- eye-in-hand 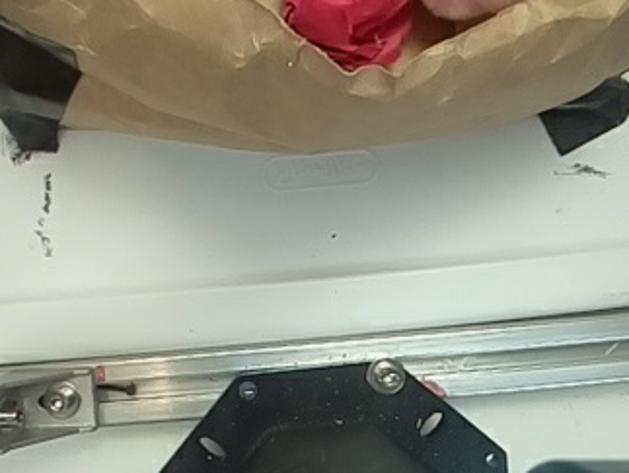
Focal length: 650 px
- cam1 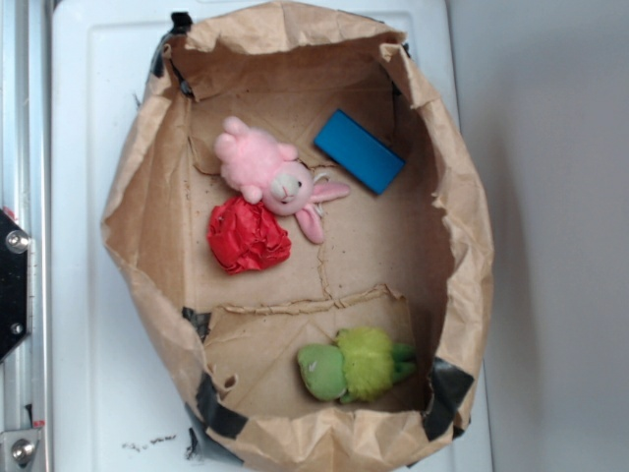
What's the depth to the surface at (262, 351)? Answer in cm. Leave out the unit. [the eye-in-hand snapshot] 27.4
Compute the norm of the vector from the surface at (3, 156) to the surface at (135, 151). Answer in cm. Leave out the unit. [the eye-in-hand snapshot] 5.9
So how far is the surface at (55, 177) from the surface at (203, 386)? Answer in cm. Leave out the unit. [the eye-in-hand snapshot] 11.1
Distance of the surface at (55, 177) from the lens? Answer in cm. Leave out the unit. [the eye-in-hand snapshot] 27.2
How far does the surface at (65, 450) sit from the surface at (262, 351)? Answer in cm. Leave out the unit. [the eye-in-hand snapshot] 10.1
